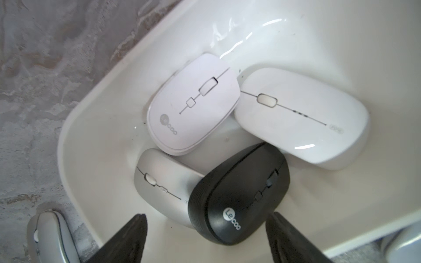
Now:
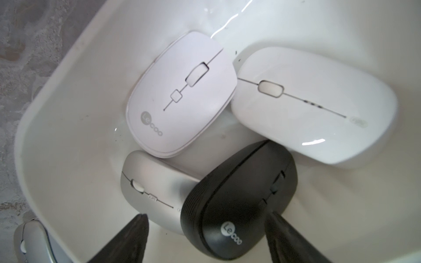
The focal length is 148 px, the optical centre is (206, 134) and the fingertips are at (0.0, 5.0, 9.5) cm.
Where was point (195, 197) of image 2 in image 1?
[202, 187]
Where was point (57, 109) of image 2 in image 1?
[98, 108]
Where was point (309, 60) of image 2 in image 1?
[299, 80]
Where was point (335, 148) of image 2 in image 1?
[319, 150]
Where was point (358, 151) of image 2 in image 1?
[337, 152]
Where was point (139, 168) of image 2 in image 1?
[153, 163]
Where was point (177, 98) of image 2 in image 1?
[191, 104]
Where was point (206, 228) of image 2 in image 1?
[211, 212]
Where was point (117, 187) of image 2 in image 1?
[131, 181]
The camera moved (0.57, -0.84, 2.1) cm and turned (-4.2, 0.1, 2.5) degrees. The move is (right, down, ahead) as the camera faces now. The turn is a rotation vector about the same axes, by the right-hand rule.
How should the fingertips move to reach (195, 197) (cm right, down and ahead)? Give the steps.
Same point in image 1: (202, 187)
Lens distortion: small
Corrected for the turn = (202, 187) rotated by (4.2, -0.1, -2.5) degrees = (204, 175)
Disparity in y = 175 - 197 = -22 px
Pixels from centre = 175 - 134 = 41 px
Depth = (focal length * move down - pixels from centre * move ahead) / disparity = (148 * (-0.84) - 41 * 2.1) / (-22) = (-124.32 - 86.1) / (-22) = -210.42 / (-22) = 9.6 cm
Right of the camera: about -0.7 cm
Down from the camera: about 3.8 cm
Offset = (right, down, depth) - fingertips = (-0.7, 3.8, 9.6) - (0.0, 5.0, 9.5) = (-0.7, -1.2, 0.1) cm
Is that point where the fingertips would close? maybe
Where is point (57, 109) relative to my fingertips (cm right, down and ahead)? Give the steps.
Same point in image 1: (98, 108)
Lens distortion: small
Corrected for the turn = (98, 108) rotated by (4.2, -0.1, -2.5) degrees = (95, 101)
Disparity in x = 95 - 57 = 38 px
Pixels from centre = 95 - 206 = -111 px
Depth = (focal length * move right - pixels from centre * move ahead) / disparity = (148 * 0.57 - (-111) * 2.1) / 38 = (84.36 - (-233.1)) / 38 = 317.46 / 38 = 8.4 cm
Right of the camera: about -8.6 cm
Down from the camera: about -1.3 cm
Offset = (right, down, depth) - fingertips = (-8.6, -1.3, 8.4) - (0.0, 5.0, 9.5) = (-8.6, -6.3, -1.1) cm
Is that point where the fingertips would close? no
